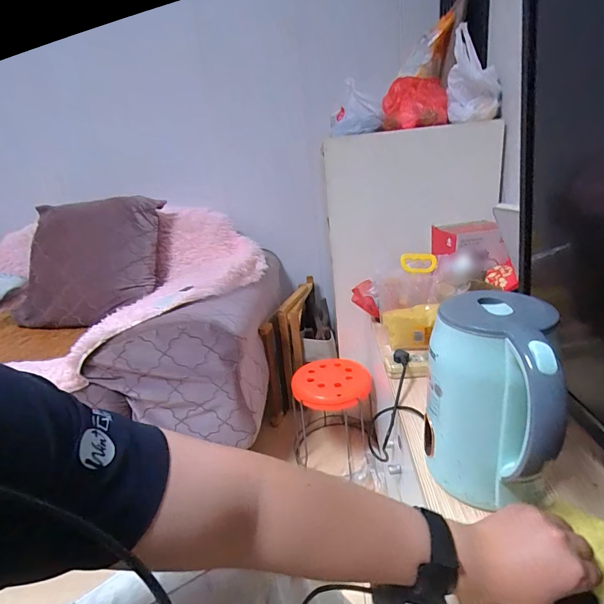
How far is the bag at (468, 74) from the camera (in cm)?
102.3
